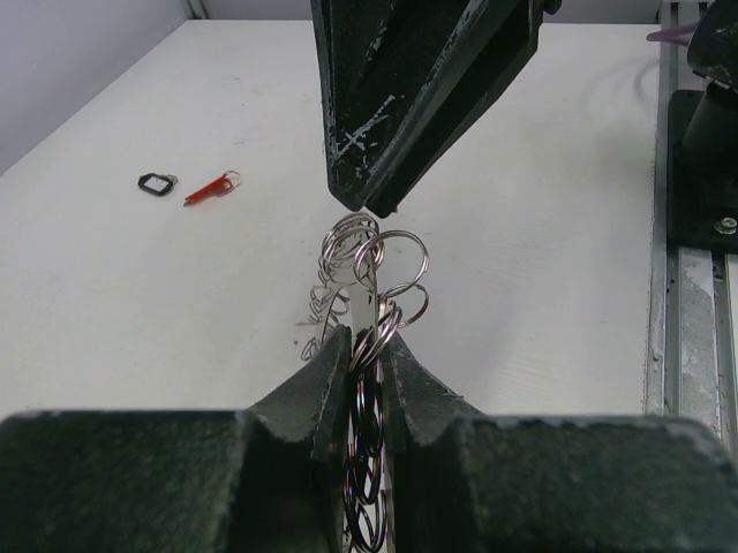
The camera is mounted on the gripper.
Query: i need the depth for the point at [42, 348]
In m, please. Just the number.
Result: 0.367
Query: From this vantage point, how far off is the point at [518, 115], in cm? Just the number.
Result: 45.8
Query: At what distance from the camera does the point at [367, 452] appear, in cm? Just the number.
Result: 12.0
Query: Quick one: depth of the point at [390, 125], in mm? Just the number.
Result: 133
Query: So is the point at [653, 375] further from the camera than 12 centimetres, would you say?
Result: Yes.
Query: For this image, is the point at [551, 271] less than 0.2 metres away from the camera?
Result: No.
